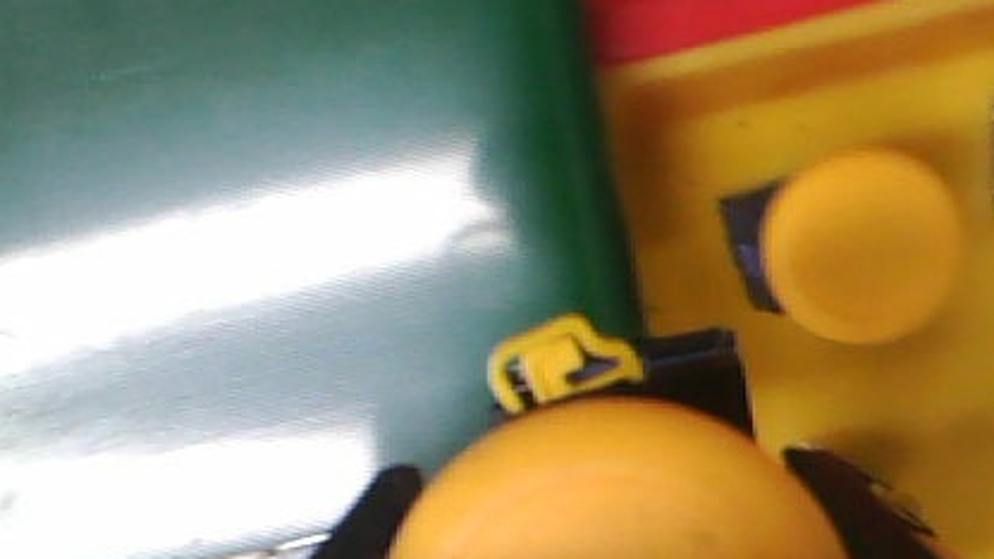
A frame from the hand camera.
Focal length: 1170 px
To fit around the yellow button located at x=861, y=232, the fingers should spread 38 mm.
